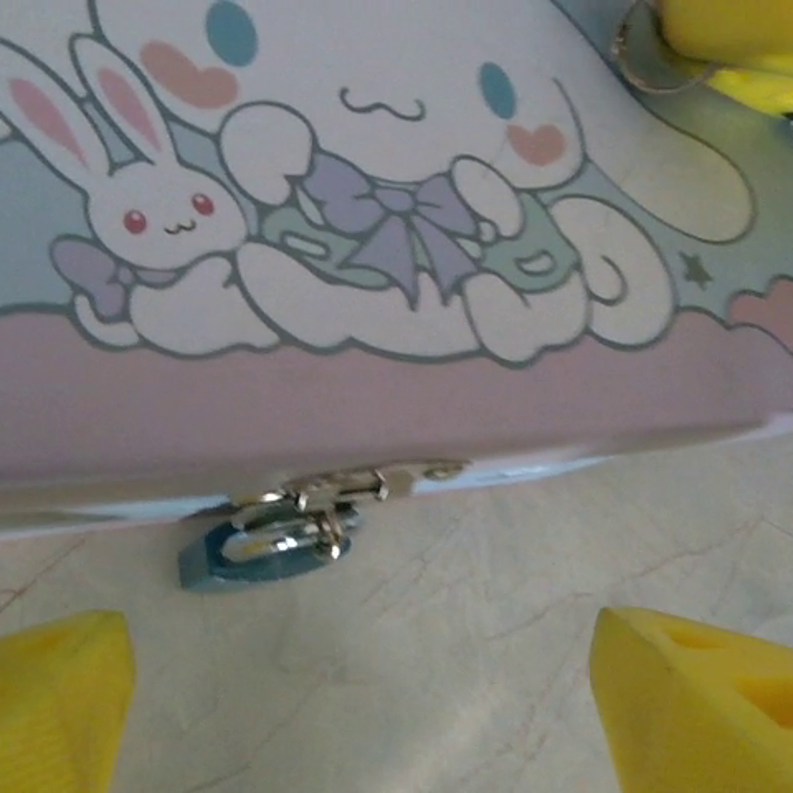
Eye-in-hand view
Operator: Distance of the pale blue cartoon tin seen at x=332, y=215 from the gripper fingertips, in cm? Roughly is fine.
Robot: Approximately 6 cm.
